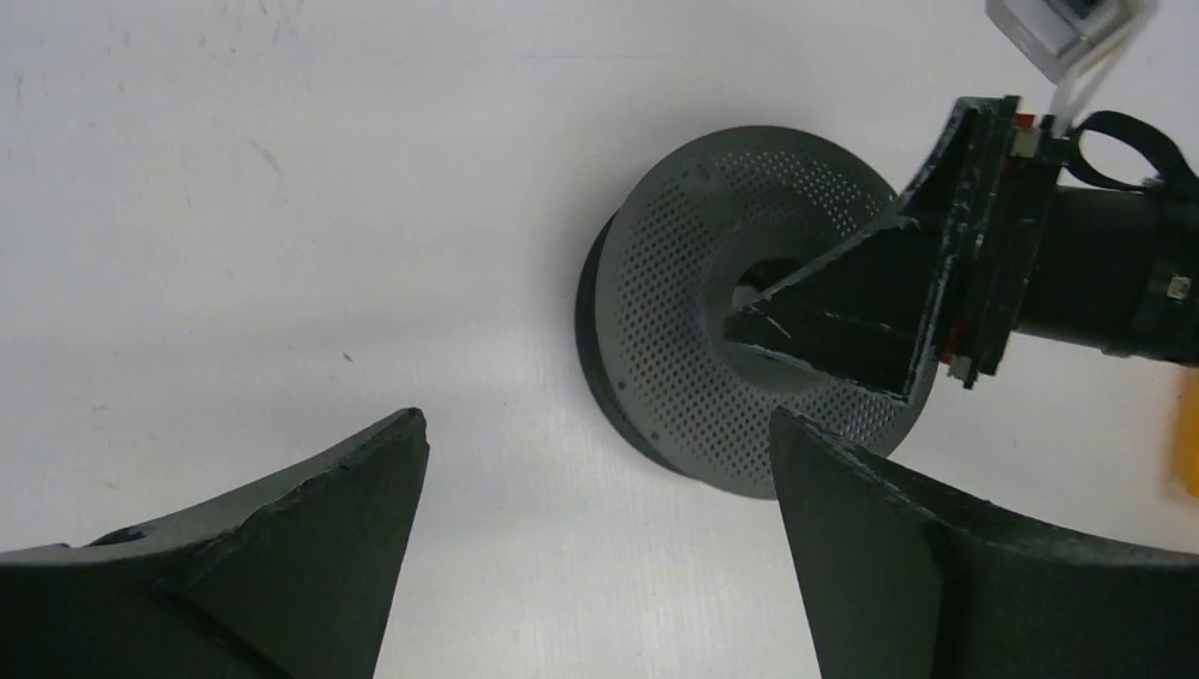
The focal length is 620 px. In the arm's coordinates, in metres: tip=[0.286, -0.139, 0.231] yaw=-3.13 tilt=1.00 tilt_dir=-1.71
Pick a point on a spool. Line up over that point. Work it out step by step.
Spool: at (680, 283)
Spot straight below the gripper: (521, 418)
Error right in the image ≈ 0.073 m
Error up in the image ≈ 0.069 m
Image right, in the arm's axes = (cos(yaw), sin(yaw)) = (cos(-3.13), sin(-3.13)) = (-1.000, -0.012)
Image up, in the arm's axes = (-sin(yaw), cos(yaw)) = (0.012, -1.000)
Move = error right × image right + error up × image up = 0.073 × (-1.000, -0.012) + 0.069 × (0.012, -1.000) = (-0.072, -0.070) m
Goal = tip + move = (0.286, -0.139) + (-0.072, -0.070) = (0.214, -0.209) m
Length of the move = √((-0.072)² + (-0.070)²) = 0.100 m
Lined up to begin with (within 0.02 m)? 0.100 ≥ 0.02, so no
